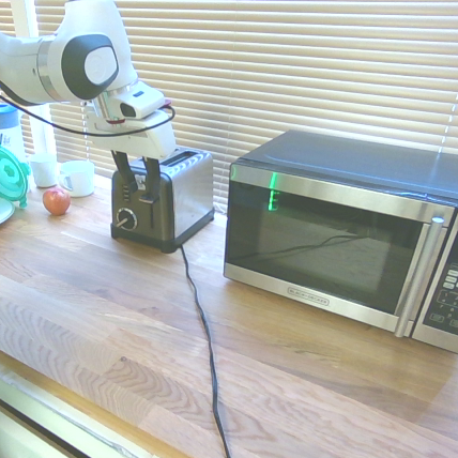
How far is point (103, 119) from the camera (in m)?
0.770
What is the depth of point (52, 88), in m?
0.608
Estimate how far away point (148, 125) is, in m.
0.690
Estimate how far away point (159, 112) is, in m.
0.699
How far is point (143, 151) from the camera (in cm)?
74.9
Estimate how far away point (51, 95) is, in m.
0.626
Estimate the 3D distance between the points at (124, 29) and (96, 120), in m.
0.178
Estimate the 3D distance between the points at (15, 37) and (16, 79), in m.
0.062
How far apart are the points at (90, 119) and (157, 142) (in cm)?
17.4
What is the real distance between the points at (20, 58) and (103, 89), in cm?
12.2
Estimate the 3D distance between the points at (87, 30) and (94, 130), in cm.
22.5
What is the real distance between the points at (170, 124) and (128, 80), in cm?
9.5
